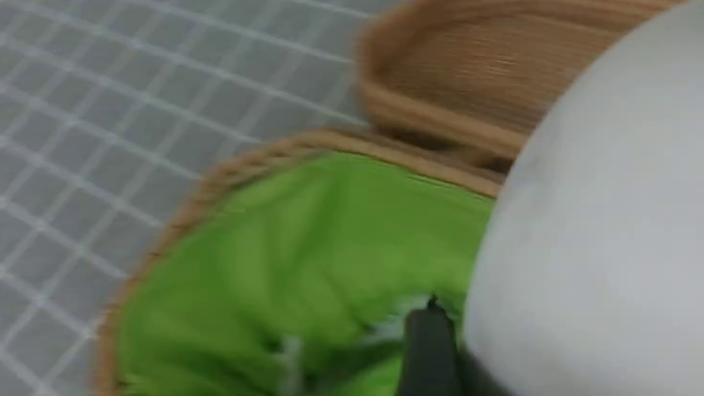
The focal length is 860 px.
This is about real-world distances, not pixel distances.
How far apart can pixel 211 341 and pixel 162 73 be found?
1.003ft

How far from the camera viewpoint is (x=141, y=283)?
1.168 ft

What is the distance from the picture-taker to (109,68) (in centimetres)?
66.7

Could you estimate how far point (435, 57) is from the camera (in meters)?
0.432

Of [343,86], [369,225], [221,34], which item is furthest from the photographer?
[221,34]

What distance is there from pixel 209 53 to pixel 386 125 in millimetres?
286

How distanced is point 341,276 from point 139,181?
244 mm

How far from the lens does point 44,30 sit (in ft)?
2.403

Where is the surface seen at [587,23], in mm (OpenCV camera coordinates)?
(115, -86, 423)

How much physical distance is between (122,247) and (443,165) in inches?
11.30

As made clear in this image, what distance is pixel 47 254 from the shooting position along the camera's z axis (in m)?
0.576

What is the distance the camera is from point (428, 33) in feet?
1.448

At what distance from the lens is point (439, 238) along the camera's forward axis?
368 millimetres

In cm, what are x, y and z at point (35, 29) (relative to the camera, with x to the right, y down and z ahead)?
(-27.5, -14.7, 74.0)

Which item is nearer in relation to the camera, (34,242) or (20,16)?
(34,242)

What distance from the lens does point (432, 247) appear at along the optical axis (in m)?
0.373

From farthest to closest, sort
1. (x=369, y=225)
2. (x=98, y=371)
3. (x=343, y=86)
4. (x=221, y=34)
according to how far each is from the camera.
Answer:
1. (x=221, y=34)
2. (x=343, y=86)
3. (x=369, y=225)
4. (x=98, y=371)

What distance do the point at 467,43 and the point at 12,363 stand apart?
1.106 feet

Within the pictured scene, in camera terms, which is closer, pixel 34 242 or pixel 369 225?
pixel 369 225

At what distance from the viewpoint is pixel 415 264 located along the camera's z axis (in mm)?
379

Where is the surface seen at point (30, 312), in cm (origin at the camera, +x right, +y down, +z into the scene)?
(-20.6, 7.4, 55.3)

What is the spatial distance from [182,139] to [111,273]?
0.105 metres

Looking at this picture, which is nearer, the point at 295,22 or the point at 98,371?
the point at 98,371
